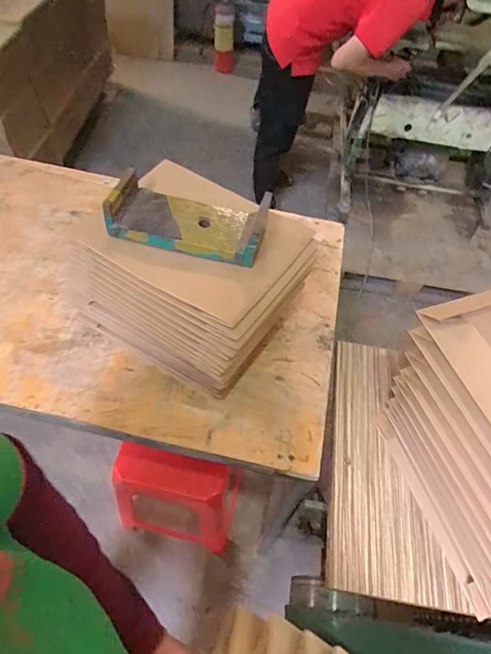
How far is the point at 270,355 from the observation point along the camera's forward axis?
0.782 m

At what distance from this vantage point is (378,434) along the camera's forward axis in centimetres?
72.7

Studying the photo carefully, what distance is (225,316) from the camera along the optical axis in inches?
22.32

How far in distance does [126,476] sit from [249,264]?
606 millimetres

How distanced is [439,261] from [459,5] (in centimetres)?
98.6

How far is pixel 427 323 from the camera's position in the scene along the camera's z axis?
22.71 inches

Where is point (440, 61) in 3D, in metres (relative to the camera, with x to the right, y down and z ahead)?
(0.725, -0.988, 1.582)

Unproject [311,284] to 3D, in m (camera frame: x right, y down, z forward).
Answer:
(0.139, -0.090, 0.891)

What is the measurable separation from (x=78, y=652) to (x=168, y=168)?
676mm

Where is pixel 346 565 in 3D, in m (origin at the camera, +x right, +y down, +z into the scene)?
(0.145, 0.344, 0.615)

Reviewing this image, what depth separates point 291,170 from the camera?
225.4 cm

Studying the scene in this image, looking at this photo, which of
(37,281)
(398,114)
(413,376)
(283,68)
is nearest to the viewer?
(413,376)

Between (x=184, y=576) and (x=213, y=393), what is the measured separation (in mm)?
788

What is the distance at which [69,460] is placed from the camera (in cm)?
137.0

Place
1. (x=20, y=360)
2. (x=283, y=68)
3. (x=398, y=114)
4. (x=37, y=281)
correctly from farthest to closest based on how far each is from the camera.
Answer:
(x=398, y=114)
(x=283, y=68)
(x=37, y=281)
(x=20, y=360)

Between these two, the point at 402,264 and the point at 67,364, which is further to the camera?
the point at 402,264

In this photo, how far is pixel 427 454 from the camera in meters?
0.667

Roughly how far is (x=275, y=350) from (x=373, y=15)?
1272mm

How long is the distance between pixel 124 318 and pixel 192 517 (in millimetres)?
828

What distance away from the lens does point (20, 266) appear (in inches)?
33.80

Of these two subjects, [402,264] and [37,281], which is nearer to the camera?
[37,281]

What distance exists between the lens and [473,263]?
2.103m
